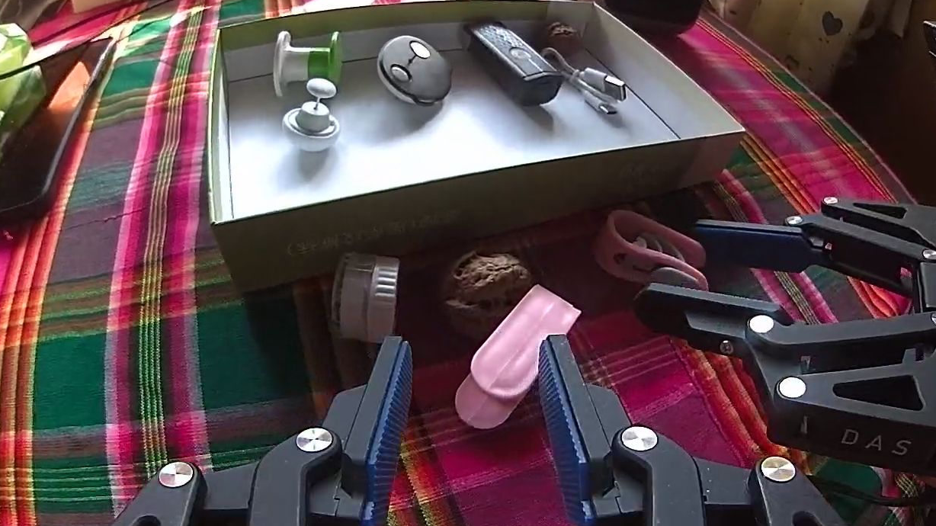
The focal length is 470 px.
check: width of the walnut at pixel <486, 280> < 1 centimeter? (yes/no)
No
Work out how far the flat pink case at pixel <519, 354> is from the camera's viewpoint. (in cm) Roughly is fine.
Roughly 13 centimeters.
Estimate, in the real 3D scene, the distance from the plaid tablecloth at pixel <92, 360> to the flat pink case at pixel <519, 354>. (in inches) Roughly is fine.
Approximately 6 inches.
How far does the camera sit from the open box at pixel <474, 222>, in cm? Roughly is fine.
I'd say 17 centimeters.
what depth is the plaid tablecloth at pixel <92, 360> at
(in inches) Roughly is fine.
The plaid tablecloth at pixel <92, 360> sits about 5 inches away.
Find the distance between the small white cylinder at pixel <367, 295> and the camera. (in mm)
I'd estimate 132 millimeters.
